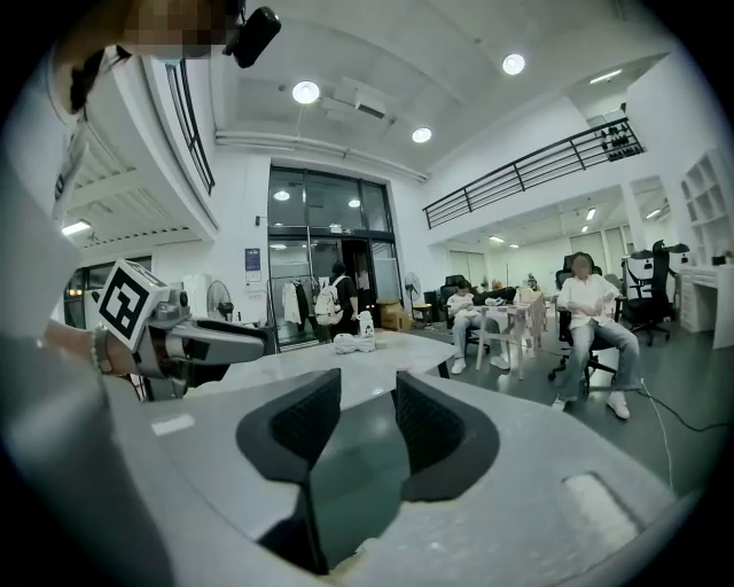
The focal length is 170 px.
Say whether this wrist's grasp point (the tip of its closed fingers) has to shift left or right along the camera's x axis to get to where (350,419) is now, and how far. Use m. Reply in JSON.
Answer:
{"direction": "left", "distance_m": 0.136}

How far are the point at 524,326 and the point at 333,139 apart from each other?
512.1 centimetres

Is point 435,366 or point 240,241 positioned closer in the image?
point 435,366

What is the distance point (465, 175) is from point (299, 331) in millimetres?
5881

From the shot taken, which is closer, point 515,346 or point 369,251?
point 515,346

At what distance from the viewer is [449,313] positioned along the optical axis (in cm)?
228.3

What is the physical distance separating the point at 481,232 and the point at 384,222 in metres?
2.843

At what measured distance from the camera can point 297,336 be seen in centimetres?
353.5

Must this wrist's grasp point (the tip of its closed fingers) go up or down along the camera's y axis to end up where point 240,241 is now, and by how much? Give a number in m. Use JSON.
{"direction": "up", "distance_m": 0.917}

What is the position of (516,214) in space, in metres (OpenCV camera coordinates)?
(3.356, -1.593, 2.999)

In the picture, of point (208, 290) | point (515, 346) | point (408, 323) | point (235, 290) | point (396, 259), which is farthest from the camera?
point (396, 259)

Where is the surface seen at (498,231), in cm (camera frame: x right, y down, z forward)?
(379.1, -158.7, 417.0)

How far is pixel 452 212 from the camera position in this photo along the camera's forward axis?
458.2 cm

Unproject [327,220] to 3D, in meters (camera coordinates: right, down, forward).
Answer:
(-0.977, -1.633, 4.118)

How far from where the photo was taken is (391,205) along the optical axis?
496.5 centimetres

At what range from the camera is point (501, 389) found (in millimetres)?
1191

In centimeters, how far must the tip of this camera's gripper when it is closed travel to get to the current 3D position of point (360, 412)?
170.2

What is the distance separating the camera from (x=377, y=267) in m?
4.723

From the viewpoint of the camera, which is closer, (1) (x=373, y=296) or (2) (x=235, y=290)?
(2) (x=235, y=290)

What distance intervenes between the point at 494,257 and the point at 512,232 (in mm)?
1571

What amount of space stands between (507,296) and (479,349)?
629mm

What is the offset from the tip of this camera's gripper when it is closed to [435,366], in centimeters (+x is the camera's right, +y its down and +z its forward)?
(26.4, 24.8, 48.4)

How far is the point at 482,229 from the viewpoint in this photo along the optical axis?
411.0 cm

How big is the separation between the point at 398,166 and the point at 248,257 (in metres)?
4.669

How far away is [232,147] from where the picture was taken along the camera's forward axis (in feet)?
8.958

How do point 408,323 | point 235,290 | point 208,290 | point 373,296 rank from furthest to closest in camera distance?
point 373,296 > point 408,323 > point 235,290 > point 208,290

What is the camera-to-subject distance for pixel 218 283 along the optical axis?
253.3 cm
